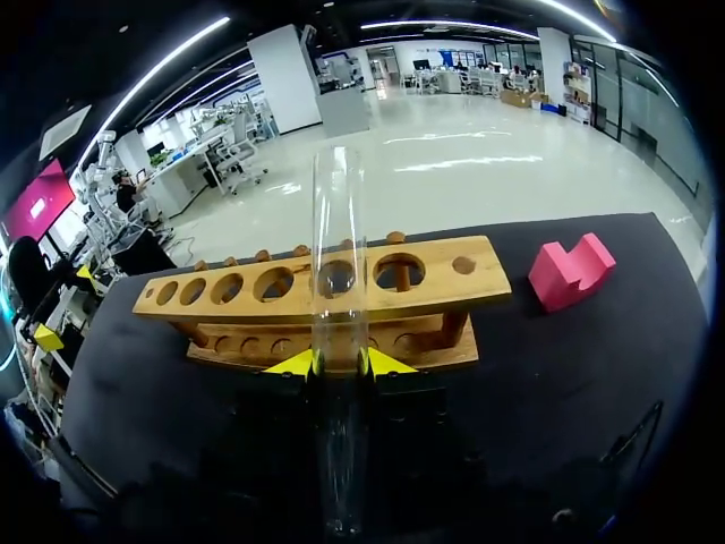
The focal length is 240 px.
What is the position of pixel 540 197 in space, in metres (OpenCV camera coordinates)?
(1.554, -0.536, 1.410)

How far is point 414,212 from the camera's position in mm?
1582

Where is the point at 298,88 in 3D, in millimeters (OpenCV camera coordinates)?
(-994, -3524, 3798)

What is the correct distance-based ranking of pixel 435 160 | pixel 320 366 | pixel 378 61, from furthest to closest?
pixel 378 61 > pixel 435 160 > pixel 320 366

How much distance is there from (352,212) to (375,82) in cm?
714.2

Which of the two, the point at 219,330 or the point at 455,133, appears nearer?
the point at 219,330

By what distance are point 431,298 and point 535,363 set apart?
0.389 ft

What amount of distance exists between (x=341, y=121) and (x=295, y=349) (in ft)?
12.24

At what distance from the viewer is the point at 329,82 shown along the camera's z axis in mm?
3741

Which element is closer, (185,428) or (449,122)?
(185,428)

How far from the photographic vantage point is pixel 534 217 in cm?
128.5

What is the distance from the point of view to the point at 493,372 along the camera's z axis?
4.96 inches

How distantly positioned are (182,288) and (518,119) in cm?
495.9

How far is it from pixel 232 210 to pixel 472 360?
2613mm

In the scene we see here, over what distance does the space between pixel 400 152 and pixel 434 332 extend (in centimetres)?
263.1

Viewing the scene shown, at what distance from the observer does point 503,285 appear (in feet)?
0.27

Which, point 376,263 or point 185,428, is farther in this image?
point 185,428

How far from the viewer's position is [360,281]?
0.09 metres

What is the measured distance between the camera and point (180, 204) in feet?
9.21

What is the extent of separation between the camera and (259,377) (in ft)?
0.24

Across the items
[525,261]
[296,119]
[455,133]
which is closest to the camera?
[525,261]

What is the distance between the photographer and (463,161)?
2.01 meters

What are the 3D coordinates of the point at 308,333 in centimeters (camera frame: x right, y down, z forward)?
(-2.8, 5.0, 16.6)
